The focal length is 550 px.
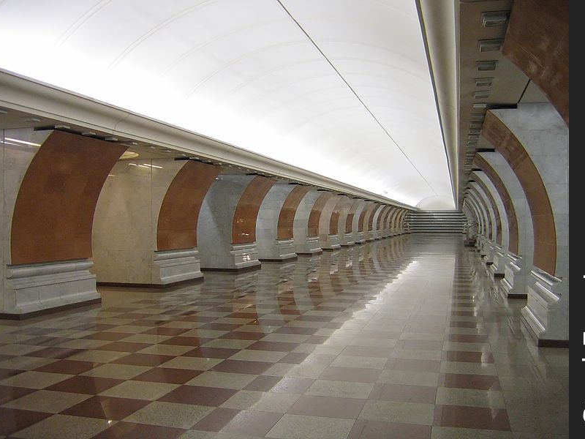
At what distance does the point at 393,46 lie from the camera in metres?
9.96

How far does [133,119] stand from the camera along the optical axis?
10.1m

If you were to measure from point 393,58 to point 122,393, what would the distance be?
7919 mm

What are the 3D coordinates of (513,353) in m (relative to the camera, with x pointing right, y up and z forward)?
(2.86, -1.73, 7.06)

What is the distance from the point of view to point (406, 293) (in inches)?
509

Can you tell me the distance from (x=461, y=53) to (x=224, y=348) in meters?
4.76

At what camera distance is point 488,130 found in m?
10.1

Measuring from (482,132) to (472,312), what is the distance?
3463 millimetres

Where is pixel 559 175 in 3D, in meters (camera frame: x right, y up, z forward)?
(4.19, 0.69, 8.54)

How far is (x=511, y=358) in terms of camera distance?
6.82 m

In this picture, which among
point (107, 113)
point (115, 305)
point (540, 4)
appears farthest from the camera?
point (115, 305)

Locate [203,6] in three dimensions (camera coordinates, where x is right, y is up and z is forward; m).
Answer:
(-1.48, 3.55, 9.17)

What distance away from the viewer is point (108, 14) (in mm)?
8590

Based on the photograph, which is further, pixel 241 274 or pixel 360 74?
pixel 241 274

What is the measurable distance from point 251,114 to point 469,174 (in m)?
8.23

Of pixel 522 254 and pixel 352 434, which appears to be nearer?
pixel 352 434

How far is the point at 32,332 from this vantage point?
878 cm

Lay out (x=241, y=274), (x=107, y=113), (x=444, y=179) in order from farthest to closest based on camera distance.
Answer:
(x=444, y=179), (x=241, y=274), (x=107, y=113)

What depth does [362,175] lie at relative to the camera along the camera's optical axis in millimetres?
29595

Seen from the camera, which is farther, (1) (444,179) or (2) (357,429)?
(1) (444,179)

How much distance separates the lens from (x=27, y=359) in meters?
7.02

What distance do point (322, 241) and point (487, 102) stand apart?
22599 mm

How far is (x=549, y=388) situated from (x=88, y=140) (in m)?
8.88
